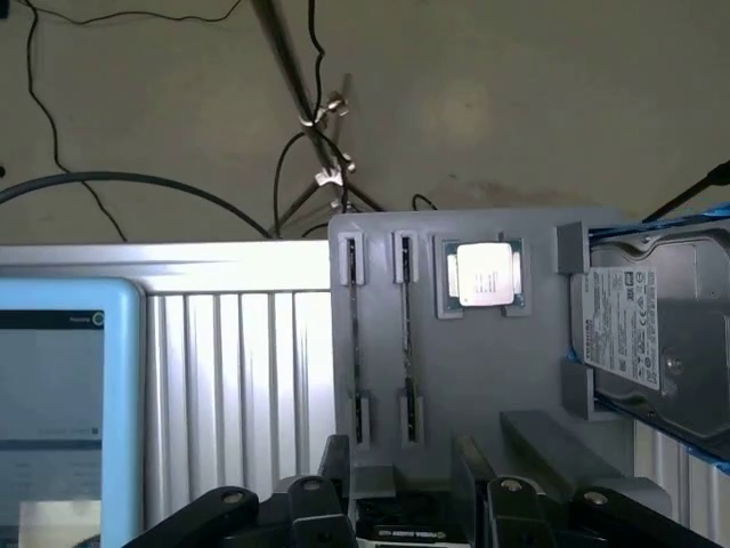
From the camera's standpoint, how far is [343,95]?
1176 millimetres

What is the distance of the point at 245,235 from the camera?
1179mm

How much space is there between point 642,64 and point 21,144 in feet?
5.482

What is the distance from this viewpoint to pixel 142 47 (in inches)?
46.58

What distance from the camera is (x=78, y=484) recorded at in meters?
0.292

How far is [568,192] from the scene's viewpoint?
118.3 cm

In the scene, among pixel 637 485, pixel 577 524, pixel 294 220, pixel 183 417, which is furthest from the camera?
pixel 294 220

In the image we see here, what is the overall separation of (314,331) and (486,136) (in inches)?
40.04

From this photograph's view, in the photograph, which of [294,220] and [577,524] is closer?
[577,524]

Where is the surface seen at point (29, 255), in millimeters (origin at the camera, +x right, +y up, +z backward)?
(-243, 17, -322)

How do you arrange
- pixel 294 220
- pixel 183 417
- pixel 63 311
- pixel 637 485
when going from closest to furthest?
pixel 637 485
pixel 63 311
pixel 183 417
pixel 294 220

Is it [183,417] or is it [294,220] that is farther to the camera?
[294,220]

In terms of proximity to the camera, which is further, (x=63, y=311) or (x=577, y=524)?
(x=63, y=311)

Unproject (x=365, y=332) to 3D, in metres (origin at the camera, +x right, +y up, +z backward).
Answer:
(0.001, -0.037, -0.316)

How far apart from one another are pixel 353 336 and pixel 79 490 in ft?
0.678

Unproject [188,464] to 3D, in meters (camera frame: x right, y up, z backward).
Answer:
(-0.127, -0.134, -0.323)

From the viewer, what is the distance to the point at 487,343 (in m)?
0.317

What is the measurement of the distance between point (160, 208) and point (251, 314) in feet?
3.248

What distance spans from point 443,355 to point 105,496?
0.796 ft

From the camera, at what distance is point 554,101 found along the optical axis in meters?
1.185

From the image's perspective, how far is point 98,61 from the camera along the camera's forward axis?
46.55 inches

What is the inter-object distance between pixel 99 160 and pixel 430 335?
119.5cm

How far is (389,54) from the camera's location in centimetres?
117.7
